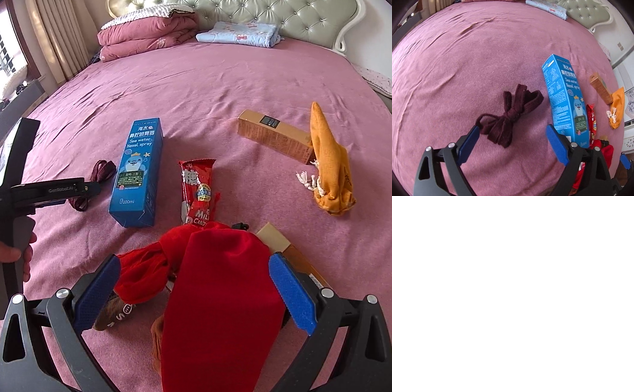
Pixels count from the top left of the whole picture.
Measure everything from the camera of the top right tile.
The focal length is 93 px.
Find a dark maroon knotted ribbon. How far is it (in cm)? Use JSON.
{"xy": [508, 116], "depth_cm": 13.1}
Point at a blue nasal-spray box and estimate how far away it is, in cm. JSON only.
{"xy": [564, 99], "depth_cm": 12.6}
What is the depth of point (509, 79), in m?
0.167
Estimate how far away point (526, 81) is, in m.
0.172
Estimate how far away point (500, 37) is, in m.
0.210
